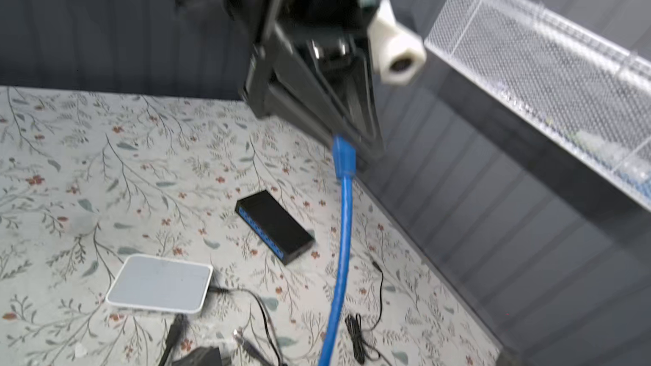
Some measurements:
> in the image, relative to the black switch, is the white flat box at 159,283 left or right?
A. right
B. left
B
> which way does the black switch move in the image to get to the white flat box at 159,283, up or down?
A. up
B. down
B
